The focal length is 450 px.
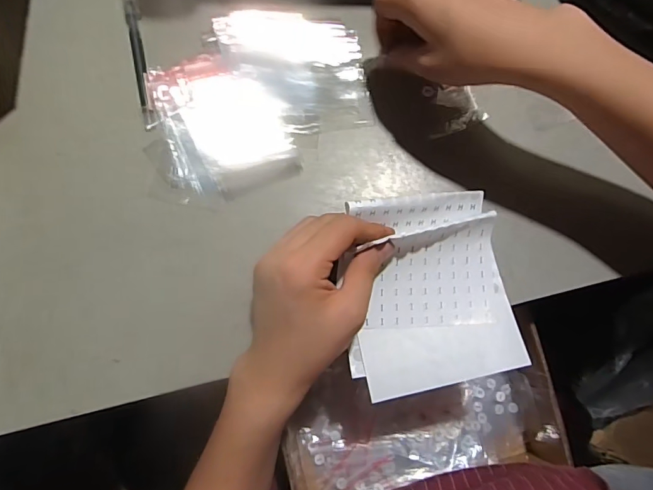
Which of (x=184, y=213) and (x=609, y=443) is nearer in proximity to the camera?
(x=184, y=213)

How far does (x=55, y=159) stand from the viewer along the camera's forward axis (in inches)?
15.07

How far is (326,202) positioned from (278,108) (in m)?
0.088

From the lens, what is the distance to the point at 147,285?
1.189 ft

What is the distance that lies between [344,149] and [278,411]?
212 millimetres

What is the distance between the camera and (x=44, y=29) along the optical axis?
0.409 metres

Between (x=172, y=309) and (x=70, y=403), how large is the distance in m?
0.093

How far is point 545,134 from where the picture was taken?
1.296 ft

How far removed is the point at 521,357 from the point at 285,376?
0.182 meters

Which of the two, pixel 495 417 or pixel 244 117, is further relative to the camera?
pixel 495 417

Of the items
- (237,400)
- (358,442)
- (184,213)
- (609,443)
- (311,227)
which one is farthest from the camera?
(609,443)

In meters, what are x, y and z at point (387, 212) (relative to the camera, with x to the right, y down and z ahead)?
(0.046, -0.024, 0.332)

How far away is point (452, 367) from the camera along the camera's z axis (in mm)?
337

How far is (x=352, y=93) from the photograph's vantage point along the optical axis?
15.29 inches

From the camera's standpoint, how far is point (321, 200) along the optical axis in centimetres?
38.0

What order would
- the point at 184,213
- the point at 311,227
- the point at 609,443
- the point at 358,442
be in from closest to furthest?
the point at 311,227 < the point at 184,213 < the point at 358,442 < the point at 609,443

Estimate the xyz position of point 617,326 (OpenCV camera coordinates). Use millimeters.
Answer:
(466, 131, 680)

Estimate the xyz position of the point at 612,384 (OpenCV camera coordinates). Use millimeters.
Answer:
(472, 229, 701)

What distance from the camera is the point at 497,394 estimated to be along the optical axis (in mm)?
465

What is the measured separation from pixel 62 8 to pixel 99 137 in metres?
0.126

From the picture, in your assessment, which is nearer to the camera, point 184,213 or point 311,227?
point 311,227

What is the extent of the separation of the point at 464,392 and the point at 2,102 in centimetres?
49.3

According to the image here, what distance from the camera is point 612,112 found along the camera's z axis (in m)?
0.283
